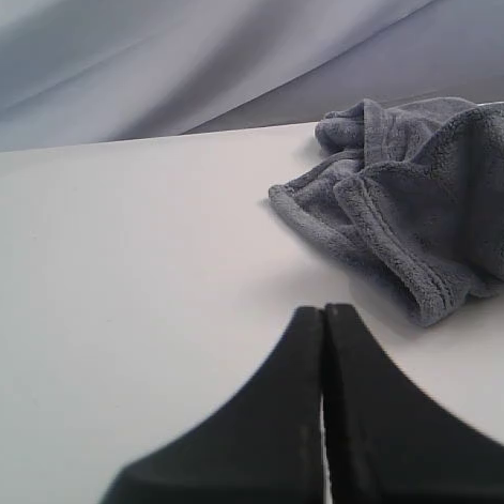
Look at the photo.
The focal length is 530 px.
Q: Do you need to move left to be aligned with the towel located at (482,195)?
A: no
Q: How far forward of the tool tip is the towel, along the tool axis?
A: 24 centimetres
